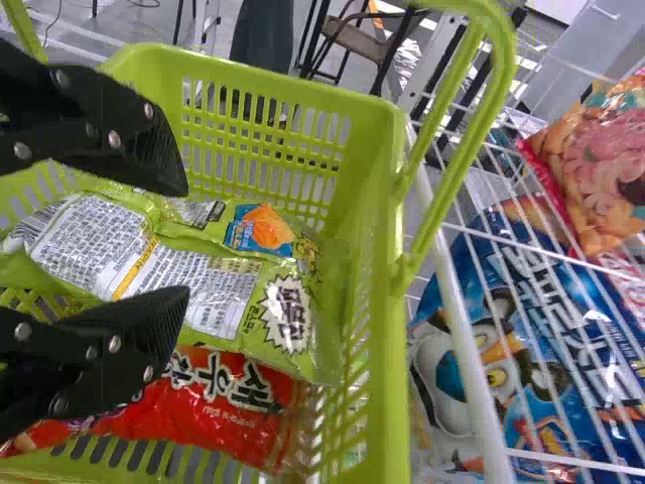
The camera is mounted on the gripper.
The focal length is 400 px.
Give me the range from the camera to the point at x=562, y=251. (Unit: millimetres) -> 377 millimetres
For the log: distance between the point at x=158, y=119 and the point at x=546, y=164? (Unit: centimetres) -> 38.7 centimetres
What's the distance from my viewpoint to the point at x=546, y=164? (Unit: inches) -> 15.9 inches
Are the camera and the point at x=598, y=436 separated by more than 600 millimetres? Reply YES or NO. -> NO
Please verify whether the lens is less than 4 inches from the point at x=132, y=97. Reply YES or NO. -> NO
